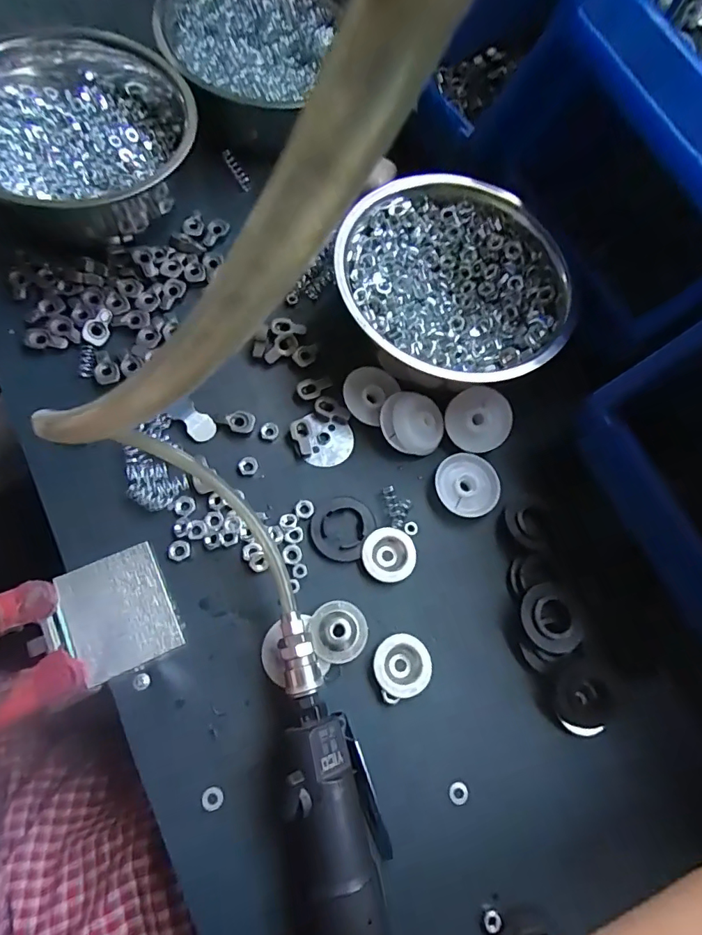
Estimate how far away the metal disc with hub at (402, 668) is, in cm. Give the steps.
Endpoints: (397, 633), (397, 703)
Real span ≈ 4.7 cm
Span in the image = 703 − 633 = 70 px
Focal length ≈ 490 px
Distance from the camera = focal length × real span / span in the image = 490 × 4.7 / 70 = 32.9 cm
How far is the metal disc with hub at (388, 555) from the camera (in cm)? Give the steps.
Endpoints: (388, 526), (388, 584)
Real span ≈ 4.2 cm
Span in the image = 584 − 526 = 58 px
Distance from the camera = focal length × real span / span in the image = 490 × 4.2 / 58 = 35.5 cm
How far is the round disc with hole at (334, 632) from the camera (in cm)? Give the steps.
Endpoints: (338, 600), (338, 665)
Real span ≈ 4.3 cm
Span in the image = 665 − 600 = 65 px
Distance from the camera = focal length × real span / span in the image = 490 × 4.3 / 65 = 32.4 cm
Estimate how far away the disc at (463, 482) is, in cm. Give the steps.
Endpoints: (434, 485), (501, 485)
Real span ≈ 5.1 cm
Span in the image = 501 − 434 = 67 px
Distance from the camera = focal length × real span / span in the image = 490 × 5.1 / 67 = 37.3 cm
